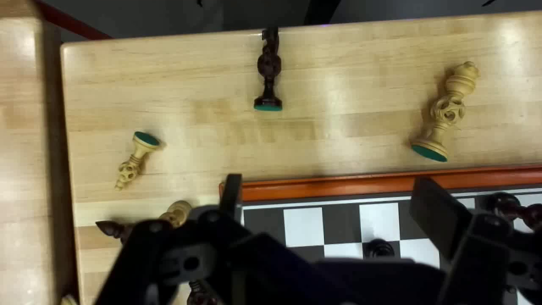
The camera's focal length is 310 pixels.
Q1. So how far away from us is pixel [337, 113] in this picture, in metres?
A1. around 0.337 m

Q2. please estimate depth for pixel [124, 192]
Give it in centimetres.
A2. around 34.1 cm

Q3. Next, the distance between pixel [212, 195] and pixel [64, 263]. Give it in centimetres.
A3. around 19.1 cm

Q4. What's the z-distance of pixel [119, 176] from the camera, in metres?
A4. around 0.326 m

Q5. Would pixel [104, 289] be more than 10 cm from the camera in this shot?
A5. no

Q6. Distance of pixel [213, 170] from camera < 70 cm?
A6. yes

